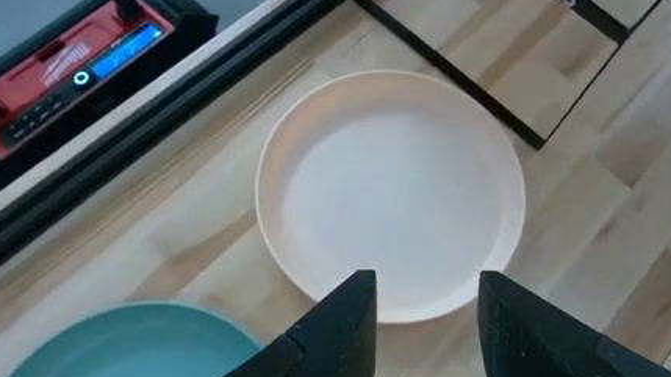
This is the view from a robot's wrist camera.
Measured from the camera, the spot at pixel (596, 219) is 14 inches away.
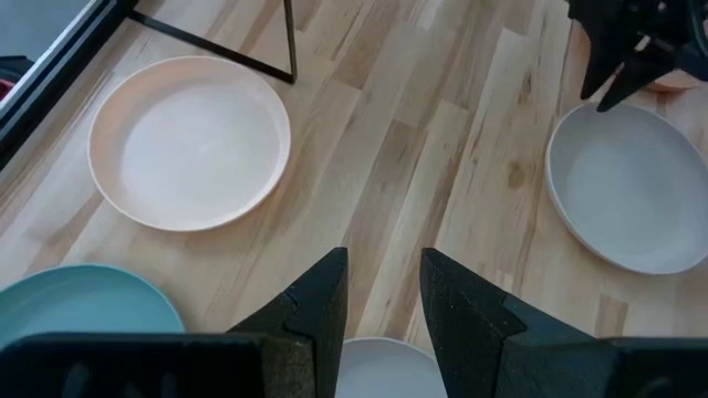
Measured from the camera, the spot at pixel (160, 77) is 15 inches away.
